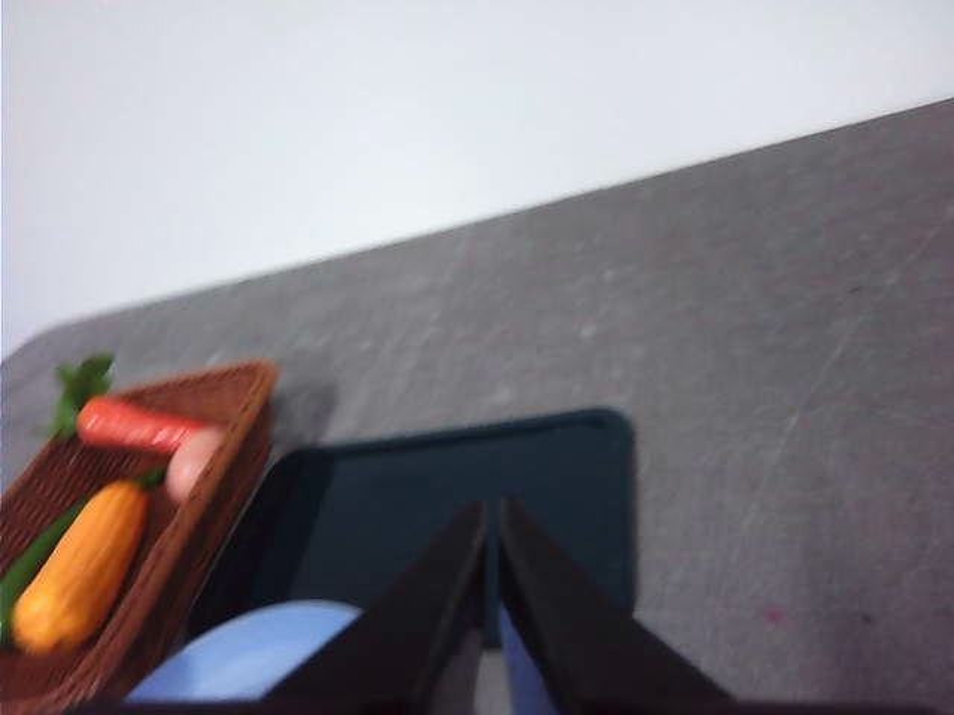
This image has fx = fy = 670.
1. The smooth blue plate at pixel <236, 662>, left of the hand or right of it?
Left!
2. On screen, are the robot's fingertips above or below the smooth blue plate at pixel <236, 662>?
The robot's fingertips appear above the smooth blue plate at pixel <236, 662> in the photo.
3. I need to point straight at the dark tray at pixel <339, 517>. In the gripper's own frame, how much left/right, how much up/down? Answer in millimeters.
To center the dark tray at pixel <339, 517> on the tool axis, the gripper moves 98 mm left and 185 mm down.
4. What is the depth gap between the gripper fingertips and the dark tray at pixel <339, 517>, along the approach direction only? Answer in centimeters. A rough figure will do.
The dark tray at pixel <339, 517> is 27 cm ahead.
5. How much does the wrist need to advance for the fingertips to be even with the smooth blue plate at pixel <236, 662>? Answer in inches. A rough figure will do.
I'd say 7 in.
